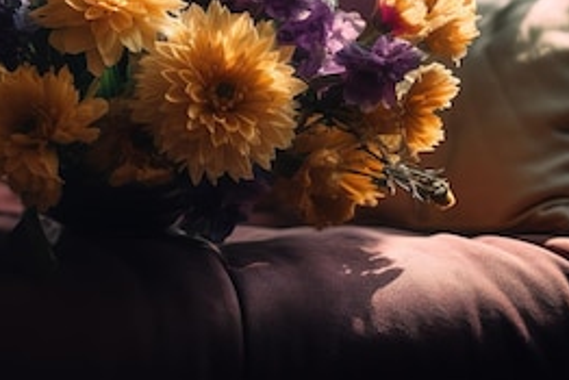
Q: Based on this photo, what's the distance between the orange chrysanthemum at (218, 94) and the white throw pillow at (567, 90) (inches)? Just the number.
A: 19.6
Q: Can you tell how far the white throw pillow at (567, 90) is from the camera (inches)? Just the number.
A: 56.0
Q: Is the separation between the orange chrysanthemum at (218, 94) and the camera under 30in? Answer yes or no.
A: No
